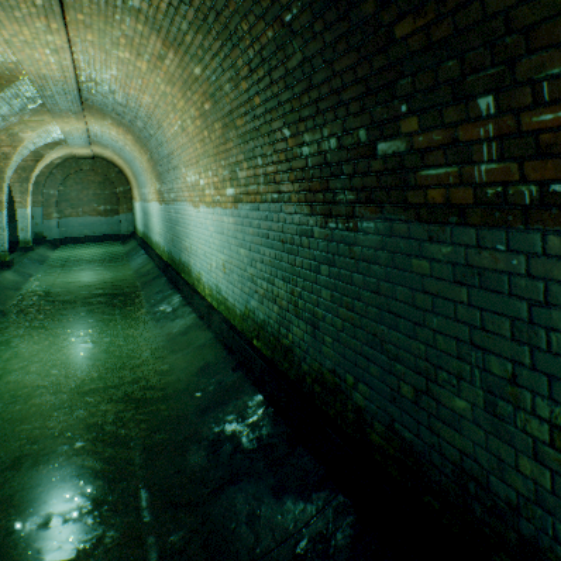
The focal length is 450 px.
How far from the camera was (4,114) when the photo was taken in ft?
30.5

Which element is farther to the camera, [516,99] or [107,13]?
[107,13]

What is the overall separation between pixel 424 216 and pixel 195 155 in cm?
542

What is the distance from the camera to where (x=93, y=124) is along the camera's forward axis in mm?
12876

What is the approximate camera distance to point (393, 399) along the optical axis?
9.44ft

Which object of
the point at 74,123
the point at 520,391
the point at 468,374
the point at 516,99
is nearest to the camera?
the point at 516,99

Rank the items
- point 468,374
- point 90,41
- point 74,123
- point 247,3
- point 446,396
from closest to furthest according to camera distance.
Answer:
point 468,374, point 446,396, point 247,3, point 90,41, point 74,123

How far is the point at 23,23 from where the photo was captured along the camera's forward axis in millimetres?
5012

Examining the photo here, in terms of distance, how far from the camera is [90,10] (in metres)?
4.87

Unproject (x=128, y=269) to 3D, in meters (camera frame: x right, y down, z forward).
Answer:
(-4.96, -0.41, 14.52)

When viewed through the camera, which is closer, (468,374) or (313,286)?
(468,374)

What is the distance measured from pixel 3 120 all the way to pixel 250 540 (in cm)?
1038

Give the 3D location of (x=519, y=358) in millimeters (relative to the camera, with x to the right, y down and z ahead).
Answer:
(964, 298, 1970)

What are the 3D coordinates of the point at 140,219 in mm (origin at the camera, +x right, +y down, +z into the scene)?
(-6397, -2855, 19930)

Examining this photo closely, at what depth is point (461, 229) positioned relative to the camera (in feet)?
6.94

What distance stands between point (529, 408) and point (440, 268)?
68cm

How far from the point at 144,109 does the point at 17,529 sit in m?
6.99

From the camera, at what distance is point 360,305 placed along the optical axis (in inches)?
121

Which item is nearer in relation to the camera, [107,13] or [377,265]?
[377,265]

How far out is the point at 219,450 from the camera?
4.25 m

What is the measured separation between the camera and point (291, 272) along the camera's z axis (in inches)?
162

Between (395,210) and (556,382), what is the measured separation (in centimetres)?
111

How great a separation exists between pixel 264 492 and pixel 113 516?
1.24 metres
